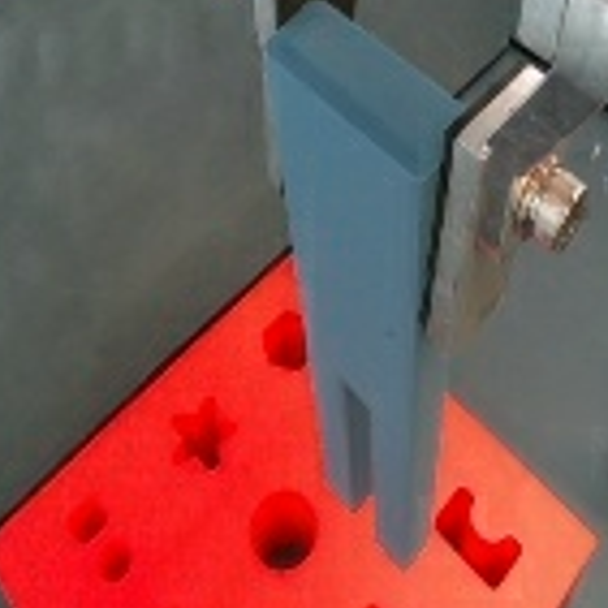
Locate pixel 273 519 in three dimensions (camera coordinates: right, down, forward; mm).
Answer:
(-16, 90, 373)

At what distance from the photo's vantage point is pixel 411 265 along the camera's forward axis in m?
0.126

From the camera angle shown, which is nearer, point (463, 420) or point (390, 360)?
point (390, 360)

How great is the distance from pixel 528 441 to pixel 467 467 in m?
0.084

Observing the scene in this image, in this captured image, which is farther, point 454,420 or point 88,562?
point 454,420

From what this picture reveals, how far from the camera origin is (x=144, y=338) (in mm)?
458

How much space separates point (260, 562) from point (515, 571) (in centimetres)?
13.0

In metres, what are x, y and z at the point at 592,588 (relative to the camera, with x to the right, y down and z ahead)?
(0.169, 0.124, 0.377)

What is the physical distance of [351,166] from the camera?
125 millimetres

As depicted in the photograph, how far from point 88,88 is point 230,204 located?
0.110m

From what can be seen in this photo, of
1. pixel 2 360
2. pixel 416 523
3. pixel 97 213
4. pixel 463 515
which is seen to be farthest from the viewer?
pixel 97 213

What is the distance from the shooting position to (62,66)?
0.434 m

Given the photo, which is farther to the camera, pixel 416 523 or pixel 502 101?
pixel 416 523

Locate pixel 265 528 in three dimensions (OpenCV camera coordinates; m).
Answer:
(-0.021, 0.094, 0.373)

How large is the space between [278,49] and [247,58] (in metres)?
0.384

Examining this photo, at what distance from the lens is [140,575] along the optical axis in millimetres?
342

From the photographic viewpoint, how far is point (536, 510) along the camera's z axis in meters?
0.350

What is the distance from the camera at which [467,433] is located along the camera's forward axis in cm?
37.4

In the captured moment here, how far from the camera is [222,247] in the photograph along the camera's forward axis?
0.488m

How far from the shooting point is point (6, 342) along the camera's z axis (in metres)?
0.413

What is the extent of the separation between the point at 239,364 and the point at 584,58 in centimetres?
32.1

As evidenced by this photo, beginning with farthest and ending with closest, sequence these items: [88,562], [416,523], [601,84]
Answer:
[88,562], [416,523], [601,84]

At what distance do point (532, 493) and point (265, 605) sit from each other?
0.149 metres
